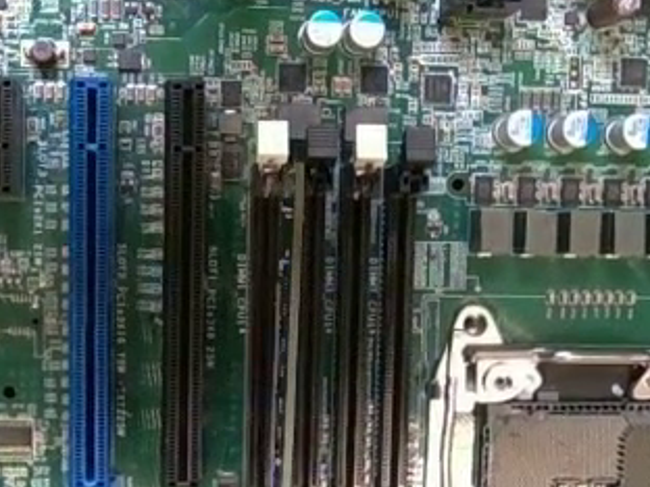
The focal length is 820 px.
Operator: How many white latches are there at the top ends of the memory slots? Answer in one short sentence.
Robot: There are two white latches.
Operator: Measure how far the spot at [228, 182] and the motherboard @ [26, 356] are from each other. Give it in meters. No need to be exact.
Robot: 0.06 meters
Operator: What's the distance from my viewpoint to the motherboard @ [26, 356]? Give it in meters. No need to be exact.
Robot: 0.18 meters
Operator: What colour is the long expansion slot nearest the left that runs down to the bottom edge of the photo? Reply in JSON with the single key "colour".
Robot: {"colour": "blue"}
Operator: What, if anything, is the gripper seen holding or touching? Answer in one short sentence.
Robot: No gripper is visible in the photo, so it isn't seen holding or touching anything.
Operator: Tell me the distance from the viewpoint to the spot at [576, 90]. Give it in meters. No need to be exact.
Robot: 0.20 meters
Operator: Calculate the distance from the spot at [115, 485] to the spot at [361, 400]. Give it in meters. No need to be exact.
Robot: 0.06 meters
